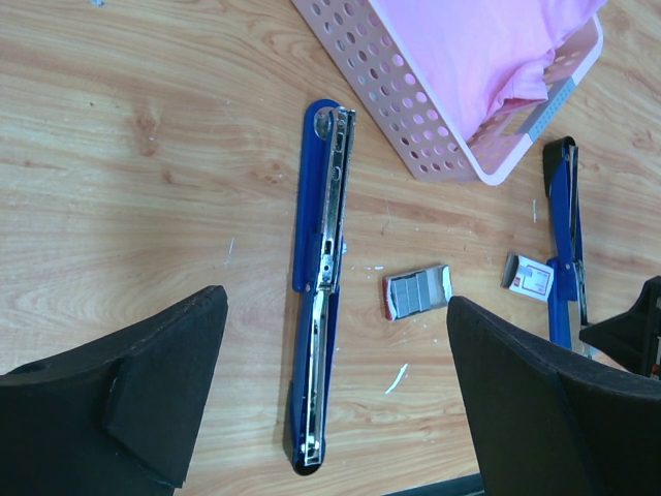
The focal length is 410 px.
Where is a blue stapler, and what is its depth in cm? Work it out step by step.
Position in the image: (328, 124)
Edges: (292, 284), (338, 289)
Apparent span = √((338 − 292)² + (289 − 284)²) = 46 px
True span ≈ 3.7 cm
Distance from the camera = focal length × true span ÷ apparent span = 410 × 3.7 ÷ 46 = 33.0 cm
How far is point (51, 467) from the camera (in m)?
0.06
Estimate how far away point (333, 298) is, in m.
0.31
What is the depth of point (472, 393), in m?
0.12
